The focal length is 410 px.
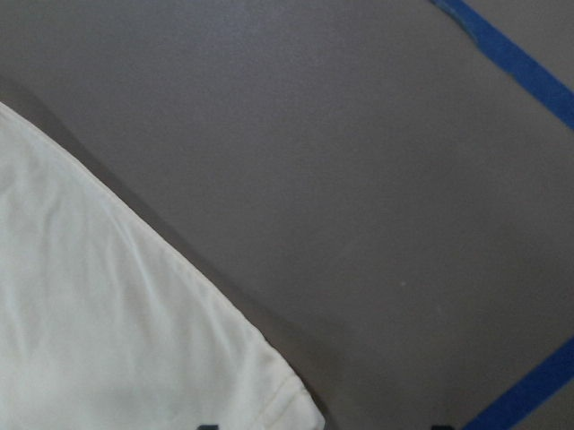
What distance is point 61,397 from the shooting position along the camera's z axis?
7.53 inches

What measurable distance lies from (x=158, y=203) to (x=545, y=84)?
16.5 centimetres

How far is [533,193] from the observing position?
0.15m

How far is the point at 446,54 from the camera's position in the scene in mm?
163

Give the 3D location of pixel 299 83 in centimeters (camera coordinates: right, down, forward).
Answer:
(0.5, -5.5, 17.7)

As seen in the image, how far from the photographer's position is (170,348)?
0.594ft

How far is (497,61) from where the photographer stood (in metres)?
0.16

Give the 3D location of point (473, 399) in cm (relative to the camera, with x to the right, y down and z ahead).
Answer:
(6.8, 6.8, 15.1)

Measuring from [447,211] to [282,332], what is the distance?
8.2cm

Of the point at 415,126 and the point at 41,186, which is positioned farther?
the point at 41,186

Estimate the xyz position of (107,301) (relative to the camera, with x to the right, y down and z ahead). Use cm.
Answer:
(-8.3, 4.0, 19.1)

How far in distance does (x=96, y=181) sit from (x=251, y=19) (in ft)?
0.34

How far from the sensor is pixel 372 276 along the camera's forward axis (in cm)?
16.4

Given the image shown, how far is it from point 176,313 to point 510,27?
0.584 feet

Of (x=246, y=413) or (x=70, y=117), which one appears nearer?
(x=246, y=413)

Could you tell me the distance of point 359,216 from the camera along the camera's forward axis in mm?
167

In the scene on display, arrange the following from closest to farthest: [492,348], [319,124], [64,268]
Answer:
[492,348]
[319,124]
[64,268]

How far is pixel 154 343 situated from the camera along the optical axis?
18.3 cm

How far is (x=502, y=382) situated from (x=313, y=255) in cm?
8.3

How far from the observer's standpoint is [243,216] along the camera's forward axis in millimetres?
179

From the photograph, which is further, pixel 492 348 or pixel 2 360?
pixel 2 360

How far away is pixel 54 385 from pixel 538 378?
8.04 inches

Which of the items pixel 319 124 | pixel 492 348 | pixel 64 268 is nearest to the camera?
pixel 492 348
